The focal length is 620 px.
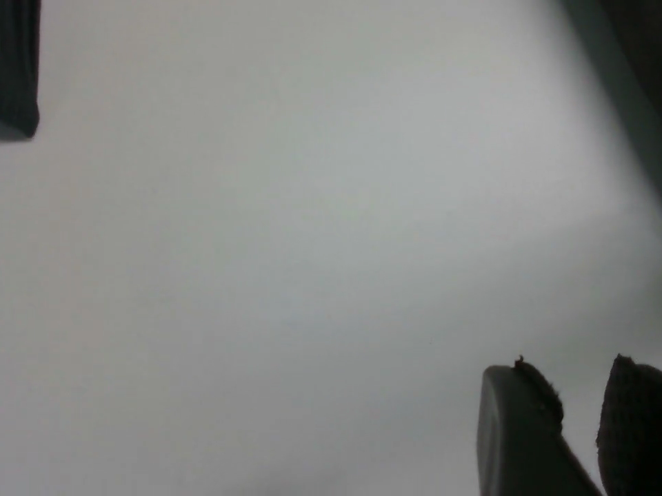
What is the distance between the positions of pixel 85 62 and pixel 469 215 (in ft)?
0.650

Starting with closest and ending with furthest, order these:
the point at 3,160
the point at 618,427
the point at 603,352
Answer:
the point at 618,427 → the point at 3,160 → the point at 603,352

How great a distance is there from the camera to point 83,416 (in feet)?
0.867

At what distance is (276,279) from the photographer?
29.2 cm

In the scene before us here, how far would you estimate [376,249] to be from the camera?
30.5 cm

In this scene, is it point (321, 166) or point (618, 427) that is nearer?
point (618, 427)

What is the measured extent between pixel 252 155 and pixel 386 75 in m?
0.083

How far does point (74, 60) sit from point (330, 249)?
14.5 centimetres

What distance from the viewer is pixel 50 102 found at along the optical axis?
0.925 ft

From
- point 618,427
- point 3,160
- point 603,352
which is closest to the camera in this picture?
point 618,427

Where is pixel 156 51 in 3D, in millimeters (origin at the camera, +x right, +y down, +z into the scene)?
(-82, -93, 296)

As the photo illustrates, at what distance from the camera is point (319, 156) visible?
306mm

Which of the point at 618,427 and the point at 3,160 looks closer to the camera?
the point at 618,427

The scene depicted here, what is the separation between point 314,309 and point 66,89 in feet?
0.493

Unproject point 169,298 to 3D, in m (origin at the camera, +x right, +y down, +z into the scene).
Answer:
(-0.072, 0.023, 0.280)

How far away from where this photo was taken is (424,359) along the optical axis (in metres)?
0.301

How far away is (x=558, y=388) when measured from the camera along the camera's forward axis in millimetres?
312

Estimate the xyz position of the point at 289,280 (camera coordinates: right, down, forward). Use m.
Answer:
(-0.020, 0.015, 0.293)

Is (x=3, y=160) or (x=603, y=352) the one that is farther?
(x=603, y=352)

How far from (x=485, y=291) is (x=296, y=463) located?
12.5 centimetres

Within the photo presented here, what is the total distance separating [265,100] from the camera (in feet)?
1.000

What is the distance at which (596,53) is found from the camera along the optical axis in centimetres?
35.2

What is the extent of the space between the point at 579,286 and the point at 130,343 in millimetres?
225
